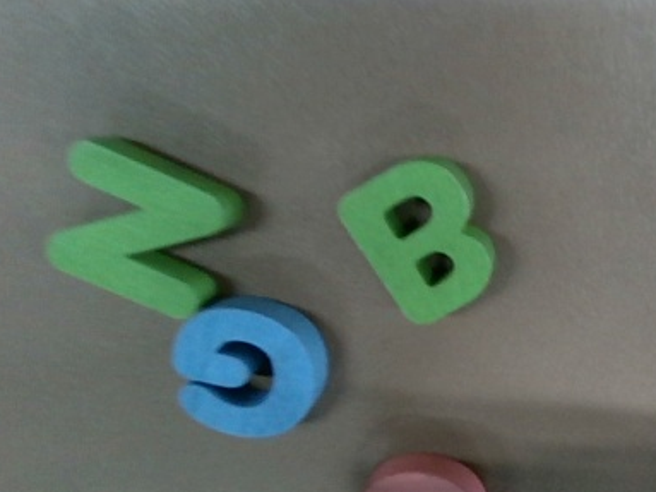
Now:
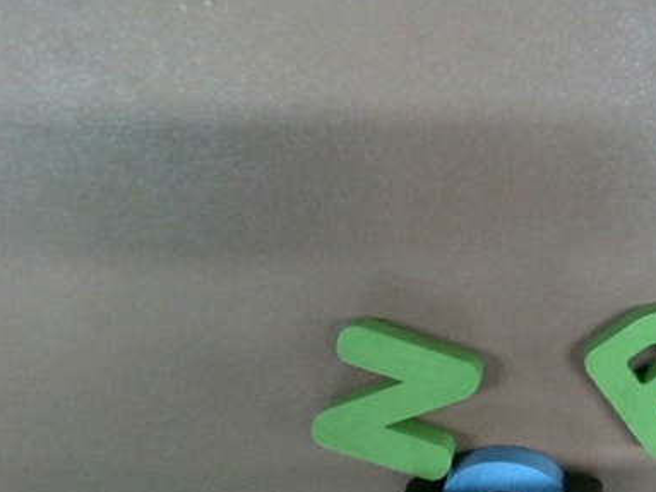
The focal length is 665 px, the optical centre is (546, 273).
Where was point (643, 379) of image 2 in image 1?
[401, 235]
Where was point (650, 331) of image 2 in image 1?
[408, 182]
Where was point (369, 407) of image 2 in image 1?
[109, 232]
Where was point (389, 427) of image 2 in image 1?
[130, 257]
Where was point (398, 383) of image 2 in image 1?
[137, 209]
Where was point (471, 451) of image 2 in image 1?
[229, 297]
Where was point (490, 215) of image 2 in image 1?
[248, 34]
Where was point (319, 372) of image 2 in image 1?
[65, 192]
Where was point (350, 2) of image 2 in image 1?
out of view
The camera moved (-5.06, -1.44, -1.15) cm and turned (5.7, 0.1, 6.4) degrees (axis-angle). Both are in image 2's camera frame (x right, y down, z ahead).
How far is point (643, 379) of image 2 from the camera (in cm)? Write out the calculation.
In image 1: (401, 235)
Lens distortion: small
Without the rotation = (401, 235) rotated by (-5.7, -0.1, -6.4) degrees = (400, 318)
Disparity in x = 400 − 643 = -243 px
Pixels from centre = 400 − 546 = -146 px
Depth = (focal length × move right − pixels from centre × move ahead) / disparity = (665 × (-5.06) − (-146) × (-1.15)) / (-243) = (-3364.9 − 167.9) / (-243) = -3532.8 / (-243) = 14.5 cm
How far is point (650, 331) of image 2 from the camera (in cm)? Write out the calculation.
In image 1: (408, 182)
Lens distortion: small
Without the rotation = (408, 182) rotated by (-5.7, -0.1, -6.4) degrees = (402, 264)
Disparity in x = 402 − 650 = -248 px
Pixels from centre = 402 − 546 = -144 px
Depth = (focal length × move right − pixels from centre × move ahead) / disparity = (665 × (-5.06) − (-144) × (-1.15)) / (-248) = (-3364.9 − 165.6) / (-248) = -3530.5 / (-248) = 14.2 cm
